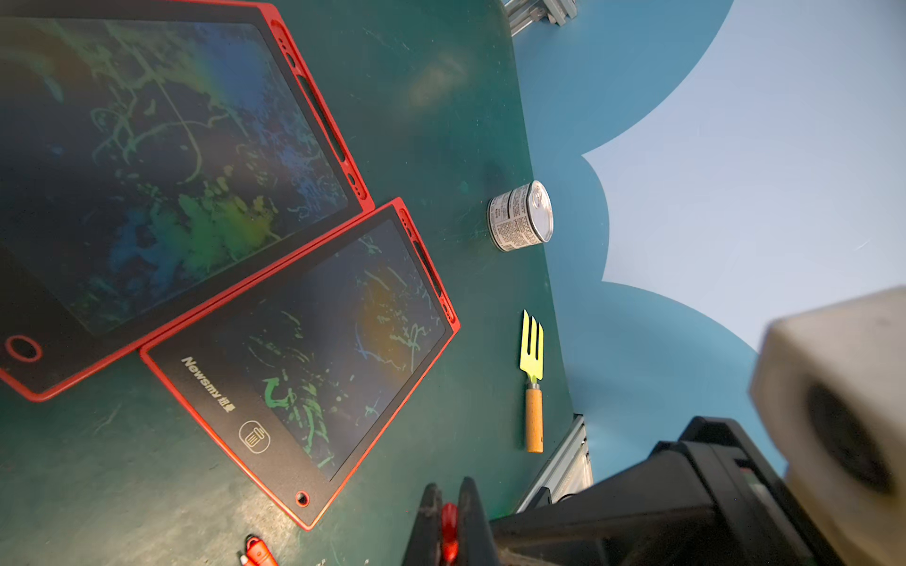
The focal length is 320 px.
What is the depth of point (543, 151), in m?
0.55
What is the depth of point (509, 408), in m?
0.41
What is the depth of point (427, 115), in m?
0.34
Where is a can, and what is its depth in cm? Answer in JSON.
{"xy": [520, 213], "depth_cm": 38.4}
